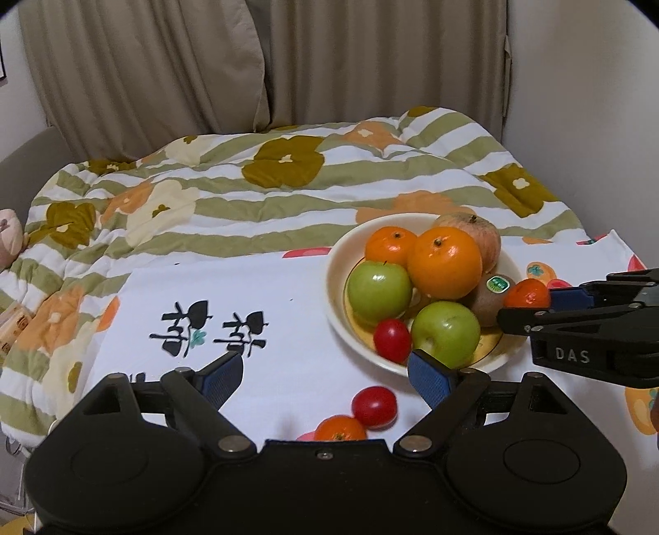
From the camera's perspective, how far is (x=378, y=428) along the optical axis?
0.692ft

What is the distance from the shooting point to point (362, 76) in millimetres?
1039

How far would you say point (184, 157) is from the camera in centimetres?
105.2

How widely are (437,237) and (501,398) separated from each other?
6.17 inches

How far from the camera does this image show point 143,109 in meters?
1.02

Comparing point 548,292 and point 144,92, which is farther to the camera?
point 144,92

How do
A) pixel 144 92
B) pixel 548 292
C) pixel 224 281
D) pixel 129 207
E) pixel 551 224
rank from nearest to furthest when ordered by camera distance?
pixel 548 292
pixel 224 281
pixel 551 224
pixel 129 207
pixel 144 92

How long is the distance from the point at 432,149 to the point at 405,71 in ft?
1.44

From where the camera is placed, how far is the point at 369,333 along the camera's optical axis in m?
0.26

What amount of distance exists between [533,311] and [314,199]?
2.129ft

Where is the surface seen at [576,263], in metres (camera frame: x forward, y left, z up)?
(0.302, -0.330, 0.029)

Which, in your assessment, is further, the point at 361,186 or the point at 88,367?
the point at 361,186

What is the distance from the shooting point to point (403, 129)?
102.4cm

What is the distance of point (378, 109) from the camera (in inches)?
45.16

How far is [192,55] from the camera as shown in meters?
0.86

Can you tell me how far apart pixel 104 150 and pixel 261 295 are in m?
1.48

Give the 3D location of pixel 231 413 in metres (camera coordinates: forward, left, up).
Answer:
(0.228, 0.076, -0.104)

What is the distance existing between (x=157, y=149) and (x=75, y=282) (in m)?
0.85

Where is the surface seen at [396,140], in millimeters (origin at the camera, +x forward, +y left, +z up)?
(988, -253, 518)

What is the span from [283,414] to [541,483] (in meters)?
0.21

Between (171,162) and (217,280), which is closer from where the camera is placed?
(217,280)

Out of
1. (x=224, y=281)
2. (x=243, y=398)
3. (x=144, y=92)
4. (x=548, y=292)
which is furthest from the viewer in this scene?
(x=144, y=92)

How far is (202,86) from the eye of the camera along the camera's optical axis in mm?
959
